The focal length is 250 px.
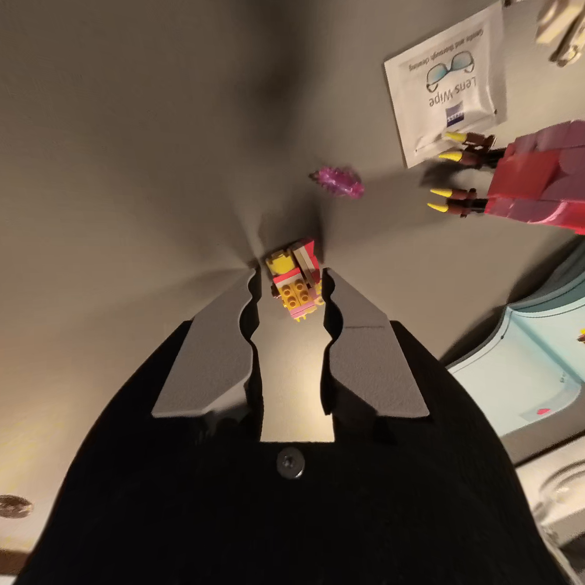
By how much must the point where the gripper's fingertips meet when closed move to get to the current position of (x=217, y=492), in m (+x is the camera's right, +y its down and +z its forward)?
(-0.014, 0.051, -0.107)

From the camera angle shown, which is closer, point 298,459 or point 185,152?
point 298,459

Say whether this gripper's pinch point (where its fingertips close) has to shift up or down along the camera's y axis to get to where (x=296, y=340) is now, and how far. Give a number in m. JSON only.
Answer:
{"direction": "down", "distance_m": 0.048}

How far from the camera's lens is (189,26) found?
0.107 meters

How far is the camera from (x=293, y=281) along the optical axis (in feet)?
0.465

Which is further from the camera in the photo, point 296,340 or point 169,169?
point 296,340

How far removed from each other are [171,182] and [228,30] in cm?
7.2

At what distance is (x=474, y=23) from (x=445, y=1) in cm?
1.7

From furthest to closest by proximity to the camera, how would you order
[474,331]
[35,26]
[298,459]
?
[474,331] → [35,26] → [298,459]

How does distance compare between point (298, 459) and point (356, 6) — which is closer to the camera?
point (298, 459)

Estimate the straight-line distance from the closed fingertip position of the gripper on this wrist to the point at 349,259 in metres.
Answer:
0.038

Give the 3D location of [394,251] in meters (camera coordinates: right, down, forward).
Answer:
(0.066, -0.026, 0.158)

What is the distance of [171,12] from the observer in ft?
0.344

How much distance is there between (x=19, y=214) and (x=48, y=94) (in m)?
0.062

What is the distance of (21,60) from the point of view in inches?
4.19

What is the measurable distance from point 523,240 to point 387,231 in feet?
0.311

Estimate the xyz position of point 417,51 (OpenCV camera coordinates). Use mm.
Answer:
(60, -115, 117)

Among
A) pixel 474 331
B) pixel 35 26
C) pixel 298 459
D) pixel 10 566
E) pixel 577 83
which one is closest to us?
pixel 298 459

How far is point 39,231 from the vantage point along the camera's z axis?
0.439 ft

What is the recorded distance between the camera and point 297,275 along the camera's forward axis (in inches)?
5.54

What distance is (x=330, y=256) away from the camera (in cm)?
15.5

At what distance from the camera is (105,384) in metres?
0.178

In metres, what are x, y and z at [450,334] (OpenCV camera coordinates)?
(0.122, 0.033, 0.190)

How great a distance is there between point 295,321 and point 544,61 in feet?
0.632

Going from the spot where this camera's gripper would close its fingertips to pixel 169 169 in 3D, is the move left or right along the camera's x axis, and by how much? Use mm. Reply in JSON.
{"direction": "left", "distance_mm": 64}

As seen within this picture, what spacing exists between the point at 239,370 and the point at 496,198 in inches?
5.43

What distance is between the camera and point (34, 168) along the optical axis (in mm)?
122
